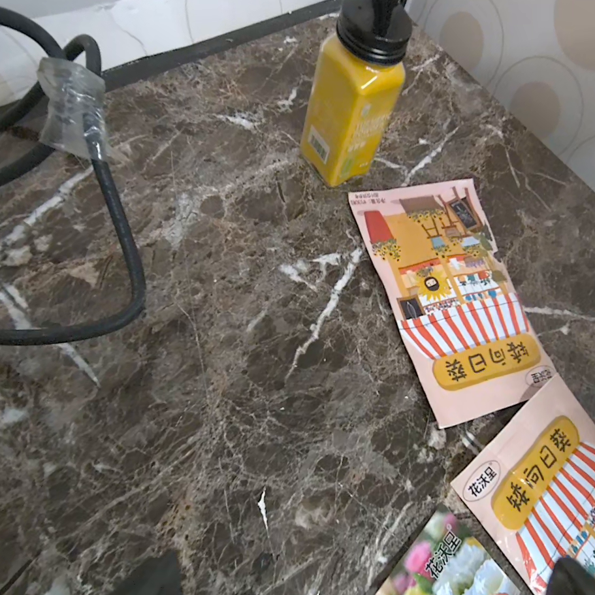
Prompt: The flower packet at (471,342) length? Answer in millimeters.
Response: Maybe 173 mm.

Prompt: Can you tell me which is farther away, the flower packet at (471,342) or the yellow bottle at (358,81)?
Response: The flower packet sits farther back.

